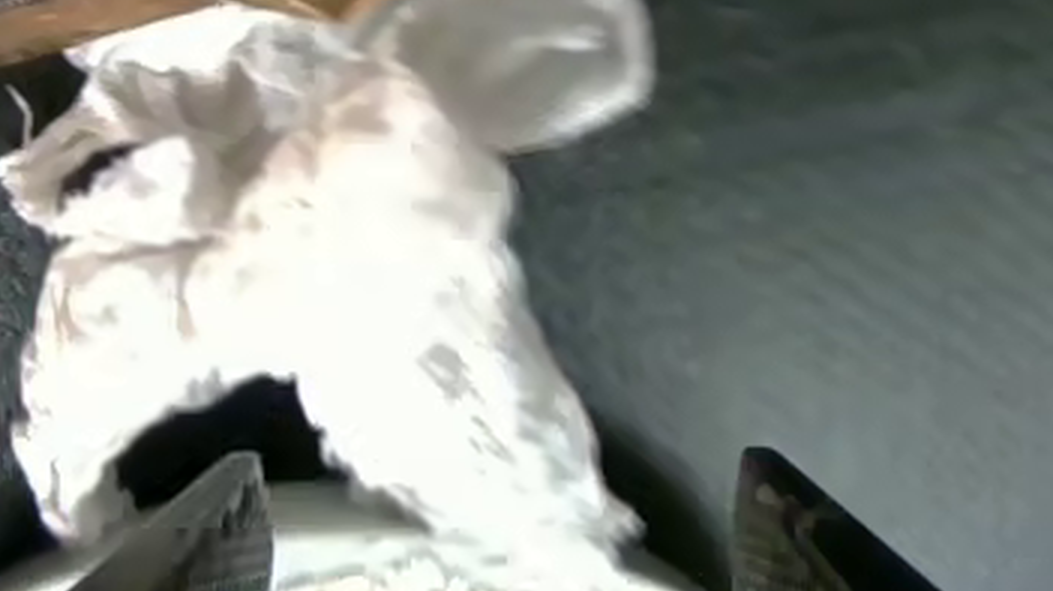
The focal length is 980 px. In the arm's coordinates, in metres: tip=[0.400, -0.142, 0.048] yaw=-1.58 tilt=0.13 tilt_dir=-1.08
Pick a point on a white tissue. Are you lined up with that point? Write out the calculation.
White tissue: pixel (283, 250)
Where the gripper would land: (478, 343)
Error right in the image: about -0.023 m
Error up in the image: about 0.013 m
Image right, in the arm's axes = (cos(yaw), sin(yaw)) = (cos(-1.58), sin(-1.58)) = (-0.009, -1.000)
Image up, in the arm's axes = (-sin(yaw), cos(yaw)) = (1.000, -0.009)
Move = error right * image right + error up * image up = -0.023 * (-0.009, -1.000) + 0.013 * (1.000, -0.009) = (0.013, 0.023) m
New position = tip + move = (0.400, -0.142) + (0.013, 0.023) = (0.413, -0.119) m
Distance to move = sqrt(0.013^2 + 0.023^2) = 0.026 m
Lined up (within 0.02 m)? 0.026 >= 0.02, so no
